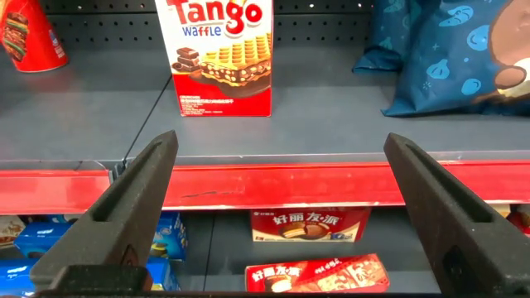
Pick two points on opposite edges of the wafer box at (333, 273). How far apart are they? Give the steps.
Real span: about 26.5 cm
Opposite edges: (245, 273), (387, 273)
Span in the image = 387 - 245 = 142 px
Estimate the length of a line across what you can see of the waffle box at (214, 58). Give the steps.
Real span: about 11.0 cm
Opposite edges: (168, 58), (271, 58)
Span in the image = 271 - 168 = 103 px
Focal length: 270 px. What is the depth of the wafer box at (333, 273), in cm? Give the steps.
Depth = focal length * real span / span in the image = 270 * 26.5 / 142 = 50.4 cm
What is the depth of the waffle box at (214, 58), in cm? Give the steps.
Depth = focal length * real span / span in the image = 270 * 11.0 / 103 = 28.8 cm
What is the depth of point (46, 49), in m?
0.414
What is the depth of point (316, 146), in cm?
26.6
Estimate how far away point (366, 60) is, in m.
0.406
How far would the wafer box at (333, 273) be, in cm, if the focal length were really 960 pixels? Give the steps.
Depth = focal length * real span / span in the image = 960 * 26.5 / 142 = 179.2 cm
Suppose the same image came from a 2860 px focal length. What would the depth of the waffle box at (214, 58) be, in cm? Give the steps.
Depth = focal length * real span / span in the image = 2860 * 11.0 / 103 = 305.4 cm
